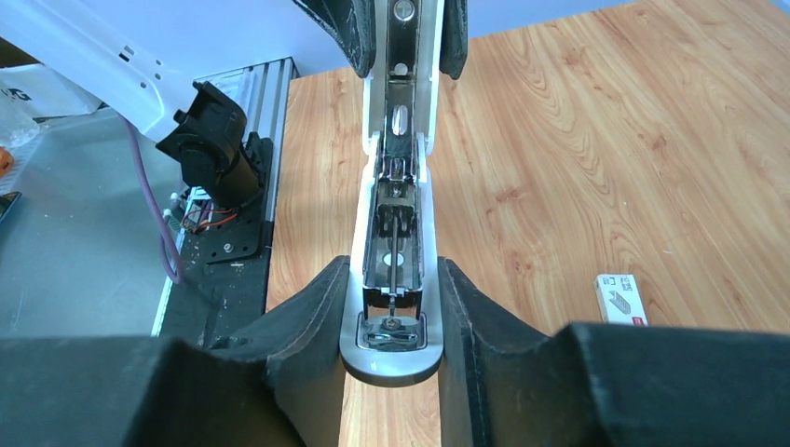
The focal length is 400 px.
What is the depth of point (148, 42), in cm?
66.4
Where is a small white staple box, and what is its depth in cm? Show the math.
Position in the image: (618, 298)
Endpoints: (599, 306), (639, 296)
Apparent size = sqrt((639 - 599)^2 + (306 - 296)^2) = 41 px
True size ≈ 3.5 cm
Distance = focal length * true size / apparent size = 400 * 3.5 / 41 = 34.1 cm
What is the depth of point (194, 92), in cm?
40.9
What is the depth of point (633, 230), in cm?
39.9
